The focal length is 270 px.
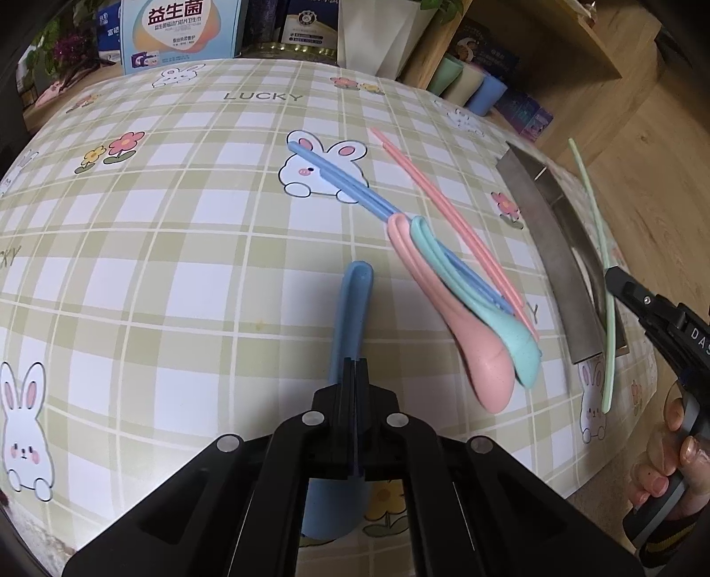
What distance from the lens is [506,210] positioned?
0.852 feet

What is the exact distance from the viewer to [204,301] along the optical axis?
5.21 inches

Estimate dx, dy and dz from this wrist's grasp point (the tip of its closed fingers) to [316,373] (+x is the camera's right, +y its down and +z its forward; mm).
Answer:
(-18, 5, 3)

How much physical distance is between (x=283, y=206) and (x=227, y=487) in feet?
0.542

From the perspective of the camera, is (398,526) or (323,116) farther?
(323,116)

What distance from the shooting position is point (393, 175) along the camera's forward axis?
0.222m

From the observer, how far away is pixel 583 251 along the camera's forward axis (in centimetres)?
24.7

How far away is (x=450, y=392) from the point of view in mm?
148

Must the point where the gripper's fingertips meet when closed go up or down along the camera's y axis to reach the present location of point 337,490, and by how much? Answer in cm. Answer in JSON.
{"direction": "down", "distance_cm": 5.3}

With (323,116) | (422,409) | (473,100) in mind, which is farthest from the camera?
(473,100)

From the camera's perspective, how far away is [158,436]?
9.5 cm

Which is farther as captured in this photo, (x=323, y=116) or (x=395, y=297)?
(x=323, y=116)

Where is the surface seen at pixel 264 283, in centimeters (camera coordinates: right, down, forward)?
(-4.9, -0.6, 14.7)

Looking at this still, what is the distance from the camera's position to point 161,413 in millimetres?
100

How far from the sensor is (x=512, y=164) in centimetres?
27.2

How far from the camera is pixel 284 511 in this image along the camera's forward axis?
44 mm

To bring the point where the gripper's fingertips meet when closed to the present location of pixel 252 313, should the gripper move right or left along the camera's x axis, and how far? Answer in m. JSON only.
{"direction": "left", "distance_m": 0.053}

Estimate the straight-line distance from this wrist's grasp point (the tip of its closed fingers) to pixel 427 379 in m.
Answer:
0.049

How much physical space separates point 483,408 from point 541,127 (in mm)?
761

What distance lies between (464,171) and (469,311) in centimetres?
18.7

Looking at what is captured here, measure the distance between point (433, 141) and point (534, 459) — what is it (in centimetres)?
33.9

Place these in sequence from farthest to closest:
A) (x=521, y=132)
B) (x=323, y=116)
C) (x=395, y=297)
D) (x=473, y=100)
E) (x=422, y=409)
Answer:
(x=521, y=132) > (x=473, y=100) > (x=323, y=116) > (x=395, y=297) > (x=422, y=409)

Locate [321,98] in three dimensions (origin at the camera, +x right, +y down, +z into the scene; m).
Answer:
(-0.038, -0.235, 0.263)

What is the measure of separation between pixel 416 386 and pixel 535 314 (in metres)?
0.140

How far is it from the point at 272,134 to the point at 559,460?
37.7 cm

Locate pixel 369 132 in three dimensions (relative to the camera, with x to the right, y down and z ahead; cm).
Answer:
(1.8, -17.0, 24.9)

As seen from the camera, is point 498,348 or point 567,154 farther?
point 567,154
